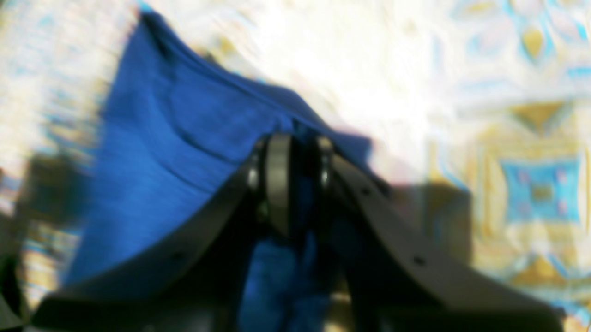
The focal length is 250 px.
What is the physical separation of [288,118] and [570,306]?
5.72 inches

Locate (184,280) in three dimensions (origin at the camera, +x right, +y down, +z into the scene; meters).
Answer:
(-0.022, 0.023, 0.051)

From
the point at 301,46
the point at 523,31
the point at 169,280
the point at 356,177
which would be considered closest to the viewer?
the point at 169,280

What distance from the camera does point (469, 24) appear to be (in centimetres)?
11.8

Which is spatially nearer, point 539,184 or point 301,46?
point 539,184

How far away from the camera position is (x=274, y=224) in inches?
3.78

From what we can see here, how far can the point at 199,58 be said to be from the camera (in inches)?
6.51

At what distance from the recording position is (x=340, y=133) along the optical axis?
0.135 meters

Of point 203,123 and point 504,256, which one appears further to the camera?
point 203,123

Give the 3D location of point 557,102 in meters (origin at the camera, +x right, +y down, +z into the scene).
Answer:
(0.109, -0.027, 0.104)

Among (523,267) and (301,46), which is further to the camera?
(301,46)

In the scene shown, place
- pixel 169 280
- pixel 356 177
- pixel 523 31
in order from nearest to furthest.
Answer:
pixel 169 280 < pixel 356 177 < pixel 523 31

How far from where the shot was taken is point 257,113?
144mm

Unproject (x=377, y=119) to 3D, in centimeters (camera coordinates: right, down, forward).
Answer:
(4.2, -2.4, 12.9)

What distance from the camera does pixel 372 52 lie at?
0.133 metres

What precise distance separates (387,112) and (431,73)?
27 millimetres

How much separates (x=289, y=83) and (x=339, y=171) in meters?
0.078

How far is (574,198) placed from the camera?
9.9 centimetres

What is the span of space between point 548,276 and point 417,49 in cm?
11.3

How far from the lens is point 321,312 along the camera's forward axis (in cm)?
12.0

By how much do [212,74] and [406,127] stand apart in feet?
0.389

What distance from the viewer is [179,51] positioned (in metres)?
0.170

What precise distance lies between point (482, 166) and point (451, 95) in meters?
0.035
